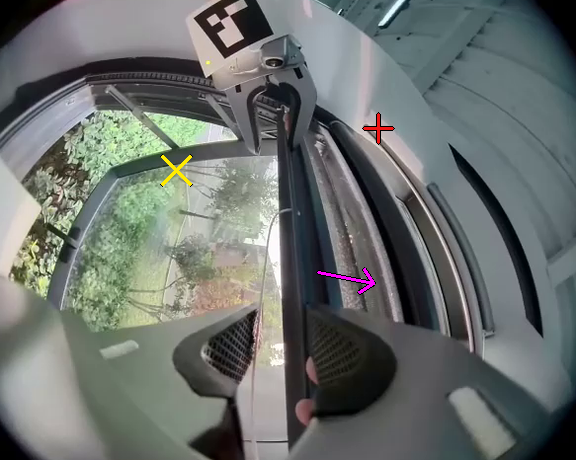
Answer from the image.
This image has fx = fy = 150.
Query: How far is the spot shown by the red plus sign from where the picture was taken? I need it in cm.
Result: 40.2 cm.
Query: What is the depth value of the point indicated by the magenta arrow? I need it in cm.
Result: 16.5 cm.
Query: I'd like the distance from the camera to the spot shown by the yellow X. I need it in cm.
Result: 40.1 cm.
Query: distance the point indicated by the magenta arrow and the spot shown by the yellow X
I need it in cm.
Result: 58.2 cm.
